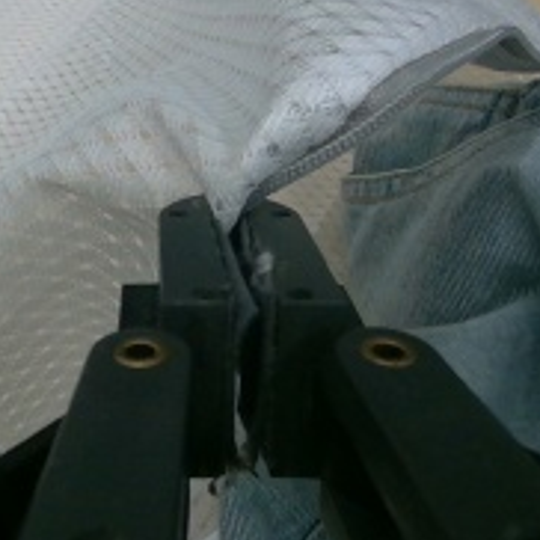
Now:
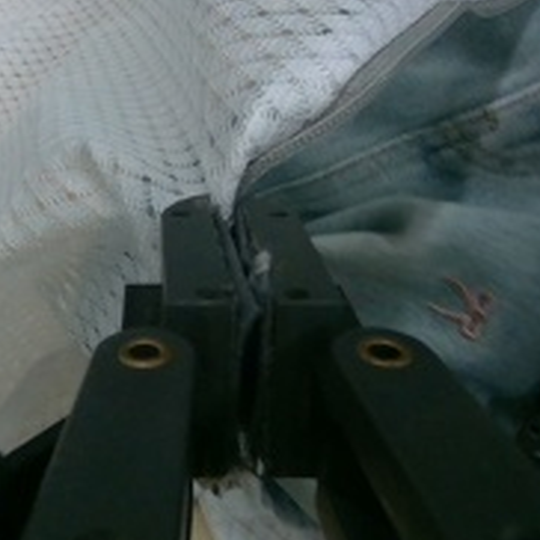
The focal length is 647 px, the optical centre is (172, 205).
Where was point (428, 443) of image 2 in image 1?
on the gripper
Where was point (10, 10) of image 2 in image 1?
out of view
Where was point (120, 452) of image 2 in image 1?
on the gripper
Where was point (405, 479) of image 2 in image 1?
on the gripper
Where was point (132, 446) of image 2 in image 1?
on the gripper
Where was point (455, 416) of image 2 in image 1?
on the gripper
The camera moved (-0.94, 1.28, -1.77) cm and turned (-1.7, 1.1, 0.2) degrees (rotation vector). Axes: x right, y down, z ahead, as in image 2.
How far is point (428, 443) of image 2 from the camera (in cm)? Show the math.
Match in image 1: it moves with the camera, so can't triangulate
Depth ~ 5.6 cm
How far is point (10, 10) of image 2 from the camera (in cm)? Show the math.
Match in image 1: out of view, so can't triangulate
Depth ~ 34.0 cm
